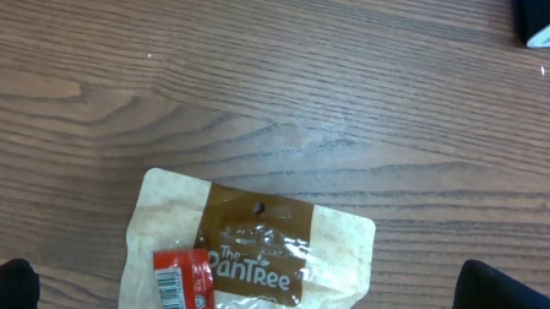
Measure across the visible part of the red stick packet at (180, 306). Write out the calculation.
Actual size ≈ 2.9 cm
Opposite edges: (163, 308), (213, 304)
Size in the image = sqrt((213 - 163)^2 + (308 - 304)^2) = 50 px
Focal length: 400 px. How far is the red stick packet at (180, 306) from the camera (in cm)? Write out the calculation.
Distance = focal length * actual size / size in the image = 400 * 2.9 / 50 = 23.2 cm
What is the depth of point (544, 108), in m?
0.275
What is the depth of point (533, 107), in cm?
27.5
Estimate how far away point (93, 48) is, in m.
0.269
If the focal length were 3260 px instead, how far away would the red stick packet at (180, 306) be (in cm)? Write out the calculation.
Distance = focal length * actual size / size in the image = 3260 * 2.9 / 50 = 189.1 cm
